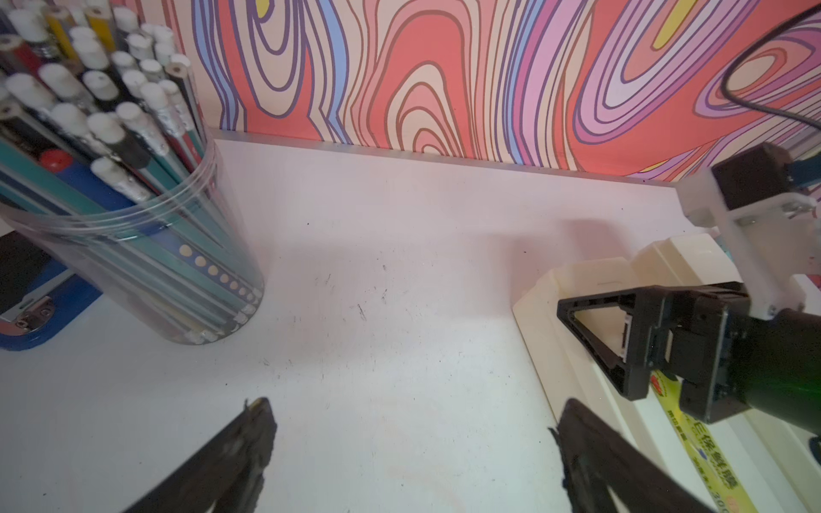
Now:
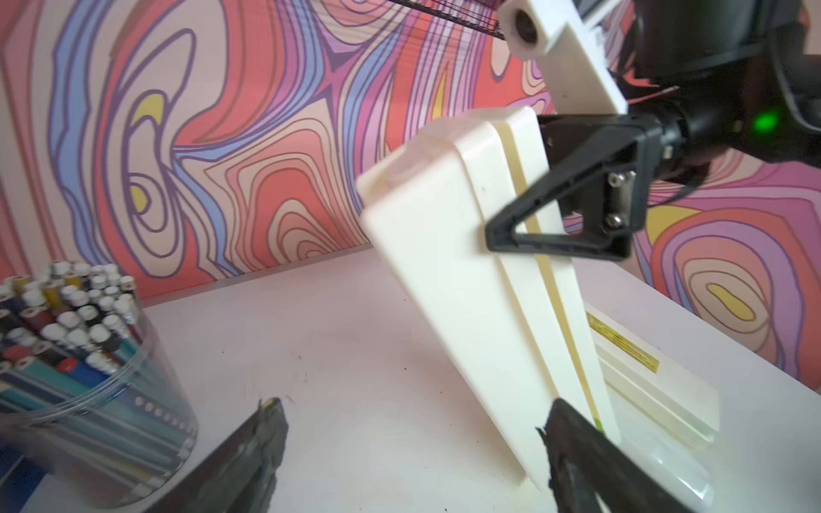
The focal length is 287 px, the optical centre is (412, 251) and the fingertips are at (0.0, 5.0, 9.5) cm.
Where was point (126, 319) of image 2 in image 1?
[162, 123]
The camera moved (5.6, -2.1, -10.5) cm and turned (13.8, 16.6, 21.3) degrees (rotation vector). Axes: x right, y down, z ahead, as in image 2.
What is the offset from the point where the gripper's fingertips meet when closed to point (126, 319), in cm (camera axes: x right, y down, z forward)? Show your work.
In image 1: (162, 123)
Lens distortion: small
Corrected for the turn = (162, 123) rotated by (-13.8, -16.6, -21.3) degrees = (-52, 313)
Parallax in x = -52 − 126 = -178 px
Pixels from centre = -52 − 412 = -464 px
Depth = (focal length × move right − pixels from centre × move ahead) / parallax = (287 × 5.6 − (-464) × (-10.5)) / (-178) = (1607.2 − 4872) / (-178) = -3264.8 / (-178) = 18.3 cm
Right of the camera ≈ -18.3 cm
Down from the camera ≈ 4.0 cm
Offset = (right, down, depth) − fingertips = (-18.3, 4.0, 18.3) − (0.0, 5.0, 9.5) = (-18.3, -1.0, 8.8) cm
Between the fingers? no
